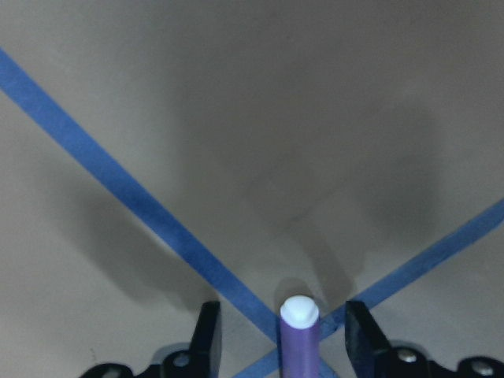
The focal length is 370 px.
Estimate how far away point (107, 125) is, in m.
0.121
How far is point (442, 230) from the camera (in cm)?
14.2
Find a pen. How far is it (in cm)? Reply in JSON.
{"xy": [299, 338], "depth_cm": 14.0}
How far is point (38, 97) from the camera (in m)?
0.117
